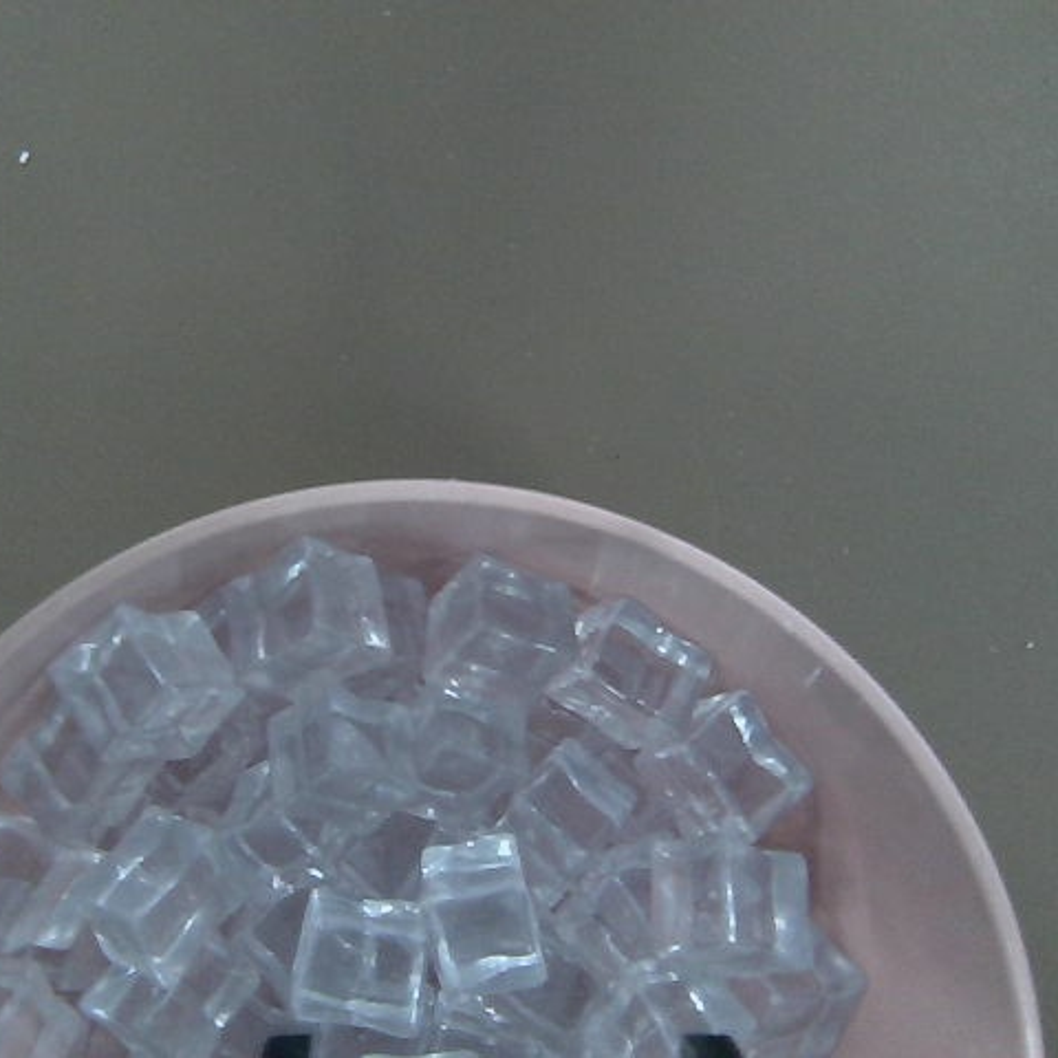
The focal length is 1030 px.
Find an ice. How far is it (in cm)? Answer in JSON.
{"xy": [477, 902], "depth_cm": 20.8}
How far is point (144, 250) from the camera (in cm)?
26.7
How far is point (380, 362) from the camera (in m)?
0.266
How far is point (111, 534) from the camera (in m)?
0.263
